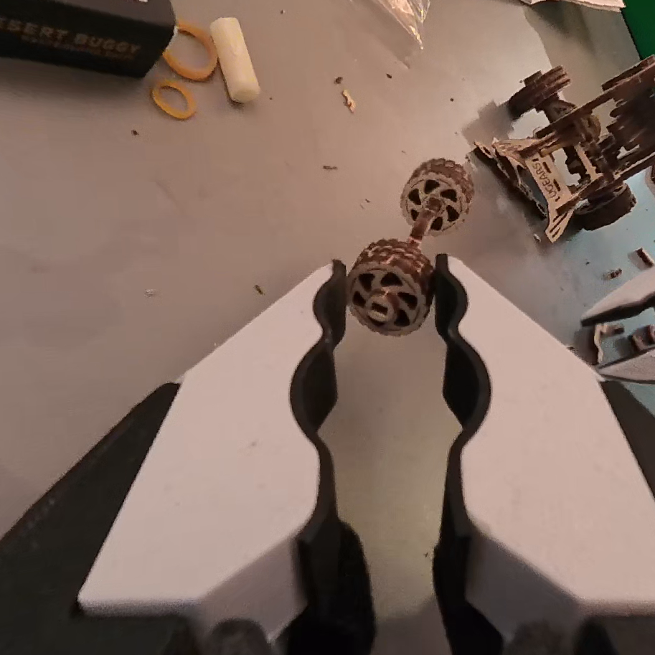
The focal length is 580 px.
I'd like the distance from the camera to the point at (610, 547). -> ~65 millimetres
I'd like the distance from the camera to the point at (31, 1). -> ~143 millimetres
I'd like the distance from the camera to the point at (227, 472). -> ~80 millimetres
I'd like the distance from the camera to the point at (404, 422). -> ~203 millimetres
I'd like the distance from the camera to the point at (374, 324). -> ~142 millimetres
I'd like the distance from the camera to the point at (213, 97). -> ~195 millimetres
